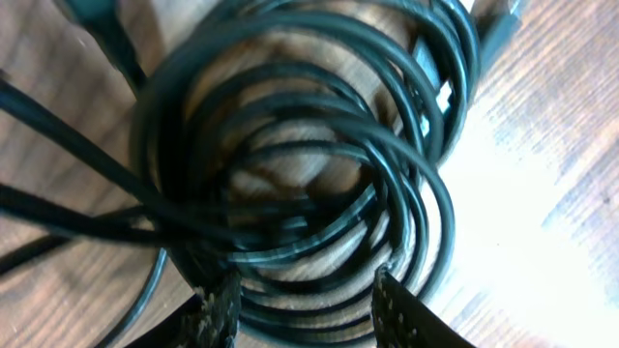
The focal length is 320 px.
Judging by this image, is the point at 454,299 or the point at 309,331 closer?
the point at 309,331

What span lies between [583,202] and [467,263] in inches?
2.55

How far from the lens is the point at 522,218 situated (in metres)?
0.152

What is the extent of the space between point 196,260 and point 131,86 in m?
0.065

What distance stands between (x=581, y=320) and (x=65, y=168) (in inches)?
11.04

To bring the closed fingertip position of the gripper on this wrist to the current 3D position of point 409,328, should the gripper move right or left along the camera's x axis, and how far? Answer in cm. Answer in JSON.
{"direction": "right", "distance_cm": 2.1}

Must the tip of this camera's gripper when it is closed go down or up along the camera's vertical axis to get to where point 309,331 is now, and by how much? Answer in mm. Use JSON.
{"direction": "down", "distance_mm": 33}

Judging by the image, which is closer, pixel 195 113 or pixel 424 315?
pixel 424 315

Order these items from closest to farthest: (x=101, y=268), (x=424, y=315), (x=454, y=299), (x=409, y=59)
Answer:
(x=424, y=315), (x=409, y=59), (x=101, y=268), (x=454, y=299)

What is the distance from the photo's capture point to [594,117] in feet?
0.446

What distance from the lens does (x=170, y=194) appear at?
10.9 centimetres

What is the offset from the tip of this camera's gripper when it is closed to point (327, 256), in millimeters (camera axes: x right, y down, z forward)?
(8, 2, 42)

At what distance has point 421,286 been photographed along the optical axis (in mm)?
154

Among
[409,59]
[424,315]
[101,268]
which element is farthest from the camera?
[101,268]

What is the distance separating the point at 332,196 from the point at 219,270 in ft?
0.171

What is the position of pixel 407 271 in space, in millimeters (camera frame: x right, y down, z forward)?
(42, 41, 135)

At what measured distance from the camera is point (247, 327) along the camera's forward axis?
128 millimetres

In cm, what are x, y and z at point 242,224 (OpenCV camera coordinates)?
(-2.5, 1.9, 11.7)

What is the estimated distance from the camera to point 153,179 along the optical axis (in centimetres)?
10.7

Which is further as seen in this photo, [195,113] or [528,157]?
[528,157]

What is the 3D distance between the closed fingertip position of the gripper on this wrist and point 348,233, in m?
0.039

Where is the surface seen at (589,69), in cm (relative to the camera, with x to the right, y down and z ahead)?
(11.3, -4.3, 12.6)

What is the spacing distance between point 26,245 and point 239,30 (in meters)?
0.109

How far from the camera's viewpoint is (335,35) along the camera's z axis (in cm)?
9.7

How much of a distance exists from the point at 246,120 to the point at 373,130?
43 millimetres

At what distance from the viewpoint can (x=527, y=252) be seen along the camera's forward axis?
161mm

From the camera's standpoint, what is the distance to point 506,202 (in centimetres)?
14.6
